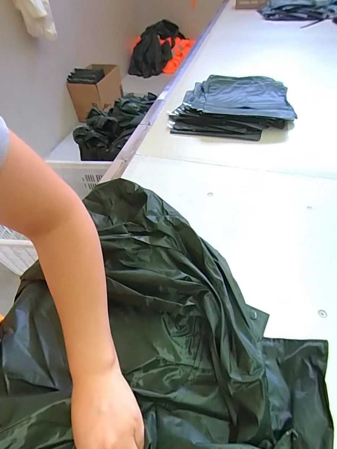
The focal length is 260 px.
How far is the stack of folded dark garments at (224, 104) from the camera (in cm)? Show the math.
Edges: (168, 113), (296, 116)
True span: about 44.5 cm
Apparent span = sqrt((296 - 168)^2 + (116 - 113)^2) = 128 px
Depth = focal length * true span / apparent span = 260 * 44.5 / 128 = 90.4 cm
